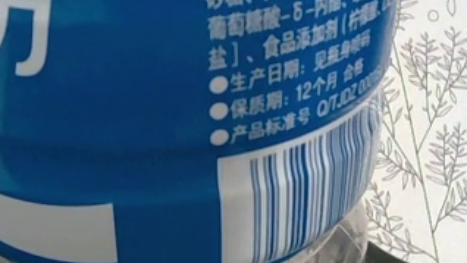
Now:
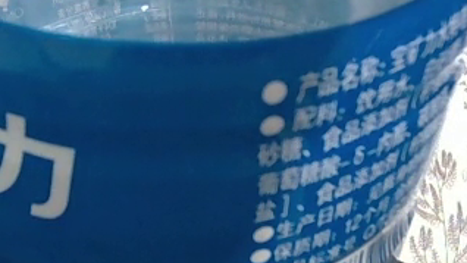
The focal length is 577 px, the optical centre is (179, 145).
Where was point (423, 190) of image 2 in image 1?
out of view
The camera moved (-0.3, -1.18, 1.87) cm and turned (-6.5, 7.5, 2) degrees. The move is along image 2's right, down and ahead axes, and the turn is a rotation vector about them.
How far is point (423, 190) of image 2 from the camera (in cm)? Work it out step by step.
Same point in image 1: out of view, so can't triangulate
Estimated depth ≈ 29.7 cm
